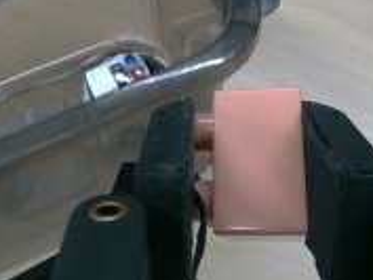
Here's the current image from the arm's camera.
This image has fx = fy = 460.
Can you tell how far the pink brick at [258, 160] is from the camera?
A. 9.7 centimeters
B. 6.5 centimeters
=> A. 9.7 centimeters
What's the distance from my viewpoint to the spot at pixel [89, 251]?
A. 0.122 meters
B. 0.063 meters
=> B. 0.063 meters
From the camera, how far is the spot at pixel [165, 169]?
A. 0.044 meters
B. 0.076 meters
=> B. 0.076 meters
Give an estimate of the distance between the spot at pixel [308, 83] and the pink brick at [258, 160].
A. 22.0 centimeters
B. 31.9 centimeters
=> A. 22.0 centimeters
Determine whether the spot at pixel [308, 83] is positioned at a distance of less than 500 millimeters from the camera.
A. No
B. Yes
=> B. Yes
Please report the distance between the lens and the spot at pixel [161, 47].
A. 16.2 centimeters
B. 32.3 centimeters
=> B. 32.3 centimeters
